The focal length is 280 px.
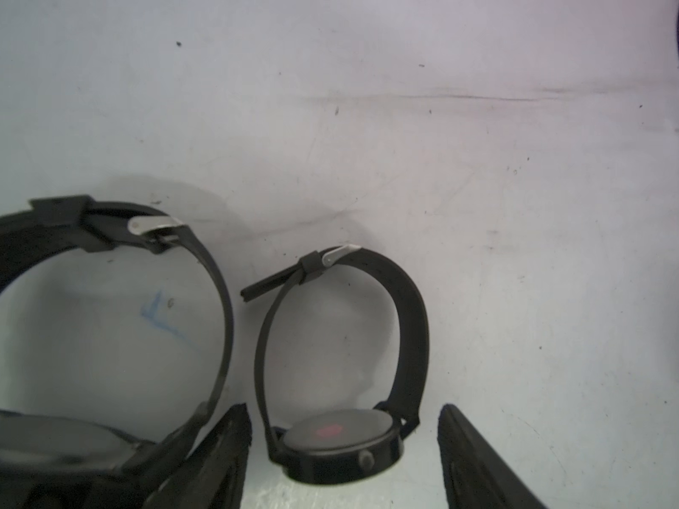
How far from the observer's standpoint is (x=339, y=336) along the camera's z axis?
0.16 meters

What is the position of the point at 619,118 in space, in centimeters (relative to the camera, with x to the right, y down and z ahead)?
(24.5, -11.2, 25.2)

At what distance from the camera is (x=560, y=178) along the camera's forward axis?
225 mm

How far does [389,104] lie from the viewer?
0.20m

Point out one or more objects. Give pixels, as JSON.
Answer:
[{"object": "small watch", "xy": [337, 445]}]

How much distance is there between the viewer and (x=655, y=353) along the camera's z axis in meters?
0.22

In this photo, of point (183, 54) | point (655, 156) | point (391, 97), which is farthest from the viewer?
point (655, 156)

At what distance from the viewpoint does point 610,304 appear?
214mm

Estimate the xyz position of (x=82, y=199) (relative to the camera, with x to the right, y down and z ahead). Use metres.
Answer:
(-0.096, -0.019, 0.106)

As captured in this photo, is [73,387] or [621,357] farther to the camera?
[621,357]

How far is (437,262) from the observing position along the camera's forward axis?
18.5 centimetres

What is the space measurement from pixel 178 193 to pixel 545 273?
243 millimetres

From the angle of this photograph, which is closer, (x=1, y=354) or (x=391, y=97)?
(x=1, y=354)

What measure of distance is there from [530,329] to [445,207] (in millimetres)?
96

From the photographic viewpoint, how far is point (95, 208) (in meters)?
0.11

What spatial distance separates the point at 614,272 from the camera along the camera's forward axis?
22.1 centimetres

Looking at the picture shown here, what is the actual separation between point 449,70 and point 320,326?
201 mm

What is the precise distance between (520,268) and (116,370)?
0.24 m
